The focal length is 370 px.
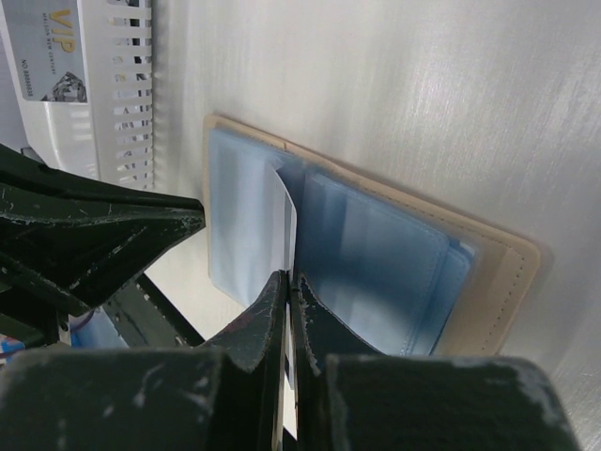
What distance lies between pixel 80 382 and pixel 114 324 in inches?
19.28

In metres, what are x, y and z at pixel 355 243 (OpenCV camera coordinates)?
(0.020, 0.006, 0.134)

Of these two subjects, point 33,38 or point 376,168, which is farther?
point 33,38

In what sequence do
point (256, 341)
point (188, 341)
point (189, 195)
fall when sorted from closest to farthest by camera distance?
point (256, 341), point (189, 195), point (188, 341)

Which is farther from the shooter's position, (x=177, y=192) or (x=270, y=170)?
(x=177, y=192)

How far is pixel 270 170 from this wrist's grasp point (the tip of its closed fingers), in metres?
0.047

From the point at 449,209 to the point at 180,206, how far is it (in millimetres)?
145

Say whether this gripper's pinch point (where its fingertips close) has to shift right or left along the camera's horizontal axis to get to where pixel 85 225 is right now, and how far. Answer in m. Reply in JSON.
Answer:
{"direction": "left", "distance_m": 0.098}

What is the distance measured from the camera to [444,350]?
0.123 meters

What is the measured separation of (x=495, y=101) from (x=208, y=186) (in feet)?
0.474

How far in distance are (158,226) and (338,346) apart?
15.0 cm

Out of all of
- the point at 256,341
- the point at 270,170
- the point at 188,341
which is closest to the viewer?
the point at 256,341

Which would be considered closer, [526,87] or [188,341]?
[526,87]

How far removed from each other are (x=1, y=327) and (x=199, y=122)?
0.134m

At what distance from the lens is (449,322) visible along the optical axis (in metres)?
0.119

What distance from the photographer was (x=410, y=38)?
0.345 feet

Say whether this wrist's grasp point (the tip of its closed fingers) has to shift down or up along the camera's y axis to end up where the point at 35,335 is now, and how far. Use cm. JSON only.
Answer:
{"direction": "down", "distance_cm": 3.1}

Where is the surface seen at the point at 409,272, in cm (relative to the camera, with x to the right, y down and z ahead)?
(3.6, 1.5, 12.0)

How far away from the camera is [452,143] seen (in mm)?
105

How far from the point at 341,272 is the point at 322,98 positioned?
0.217 feet

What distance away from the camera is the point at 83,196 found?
174mm

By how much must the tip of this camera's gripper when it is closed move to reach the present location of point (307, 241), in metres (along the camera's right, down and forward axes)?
(0.007, -0.015, 0.003)

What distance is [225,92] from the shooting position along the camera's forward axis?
0.176 meters

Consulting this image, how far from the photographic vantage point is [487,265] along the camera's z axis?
0.346ft

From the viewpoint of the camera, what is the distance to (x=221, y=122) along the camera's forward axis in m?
0.184

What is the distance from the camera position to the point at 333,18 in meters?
0.122

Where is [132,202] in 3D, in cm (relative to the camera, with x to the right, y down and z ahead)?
(-8.7, -1.4, 18.9)
